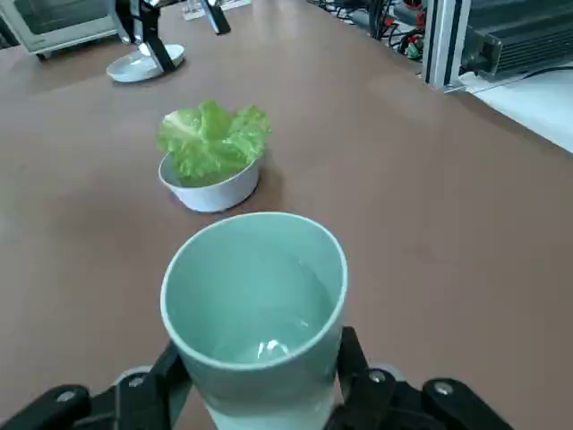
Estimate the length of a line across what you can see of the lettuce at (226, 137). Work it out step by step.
Actual span ≈ 12.5 cm
Endpoints: (170, 154), (269, 125)
Span in pixels = sqrt((269 - 170)^2 + (154 - 125)^2) = 103 px
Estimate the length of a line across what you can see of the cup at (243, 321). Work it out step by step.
Actual span ≈ 5.8 cm
Endpoints: (163, 321), (341, 321)
Span in pixels = 341 - 163 = 178 px
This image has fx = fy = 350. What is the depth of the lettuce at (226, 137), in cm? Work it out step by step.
Distance from the camera = focal length * actual span / span in pixels = 350 * 12.5 / 103 = 42.5 cm
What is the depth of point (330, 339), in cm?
10.9
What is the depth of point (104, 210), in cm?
43.6
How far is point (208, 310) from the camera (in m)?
0.15
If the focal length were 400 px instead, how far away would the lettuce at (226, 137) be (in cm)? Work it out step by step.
Distance from the camera = focal length * actual span / span in pixels = 400 * 12.5 / 103 = 48.5 cm
